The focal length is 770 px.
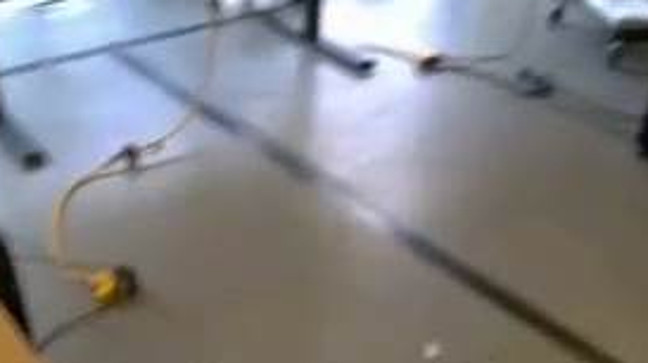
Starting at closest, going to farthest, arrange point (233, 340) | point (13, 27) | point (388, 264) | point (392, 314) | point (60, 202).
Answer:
point (233, 340)
point (392, 314)
point (388, 264)
point (60, 202)
point (13, 27)

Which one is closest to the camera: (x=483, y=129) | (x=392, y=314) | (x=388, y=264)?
(x=392, y=314)

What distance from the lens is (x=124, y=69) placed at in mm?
3063

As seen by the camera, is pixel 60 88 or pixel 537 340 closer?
pixel 537 340

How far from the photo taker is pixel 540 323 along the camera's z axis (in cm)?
188.0

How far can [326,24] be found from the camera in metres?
3.544

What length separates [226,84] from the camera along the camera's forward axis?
297.5 cm

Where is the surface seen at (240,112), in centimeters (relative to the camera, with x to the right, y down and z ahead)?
(-30.2, -24.1, 278.2)

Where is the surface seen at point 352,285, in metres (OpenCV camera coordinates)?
(0.069, 0.268, 1.963)

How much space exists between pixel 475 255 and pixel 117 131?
1270 millimetres

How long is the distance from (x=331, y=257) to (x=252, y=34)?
165.1 cm

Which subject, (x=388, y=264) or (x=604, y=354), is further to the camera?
(x=388, y=264)

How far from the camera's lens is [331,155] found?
8.336 ft

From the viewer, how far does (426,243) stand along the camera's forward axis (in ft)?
7.020

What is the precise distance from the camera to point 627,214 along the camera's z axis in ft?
7.681

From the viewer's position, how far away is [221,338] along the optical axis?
175.6cm

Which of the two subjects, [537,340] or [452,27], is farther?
[452,27]

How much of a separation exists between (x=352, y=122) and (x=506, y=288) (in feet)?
3.178

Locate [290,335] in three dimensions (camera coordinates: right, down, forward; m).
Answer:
(-0.080, 0.362, 1.783)

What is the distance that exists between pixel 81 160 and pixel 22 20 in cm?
132.7

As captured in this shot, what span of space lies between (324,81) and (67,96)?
96.6 cm

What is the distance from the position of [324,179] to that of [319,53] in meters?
1.009

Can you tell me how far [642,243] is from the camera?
221.0 cm
